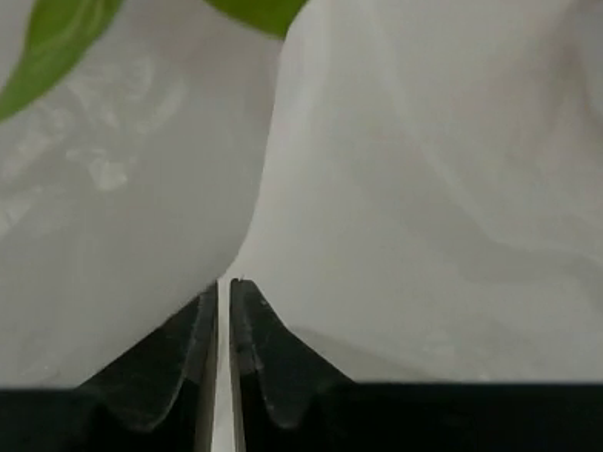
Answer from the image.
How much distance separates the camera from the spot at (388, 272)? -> About 10.7 inches
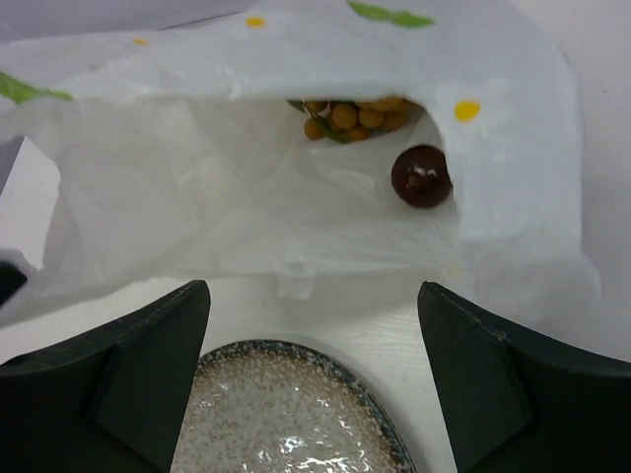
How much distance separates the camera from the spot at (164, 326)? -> About 4.2 inches
